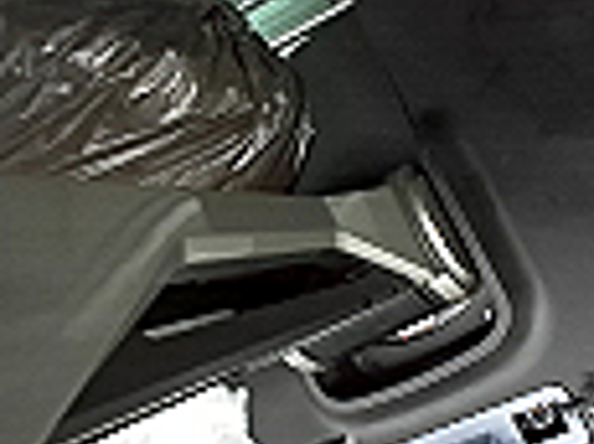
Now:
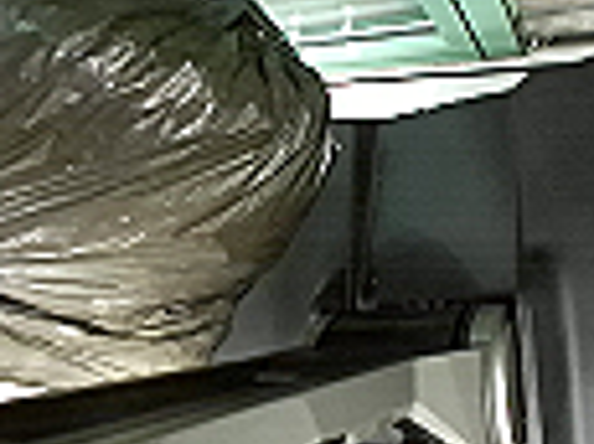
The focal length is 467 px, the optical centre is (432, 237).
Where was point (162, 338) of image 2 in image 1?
hidden
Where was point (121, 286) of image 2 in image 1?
hidden
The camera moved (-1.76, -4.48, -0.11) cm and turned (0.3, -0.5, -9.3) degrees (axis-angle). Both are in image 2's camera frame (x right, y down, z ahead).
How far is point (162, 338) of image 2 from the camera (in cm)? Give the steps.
Match in image 1: hidden, so can't triangulate
Estimated depth: about 30.2 cm
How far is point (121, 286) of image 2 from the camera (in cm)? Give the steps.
Match in image 1: hidden, so can't triangulate
Estimated depth: about 26.7 cm
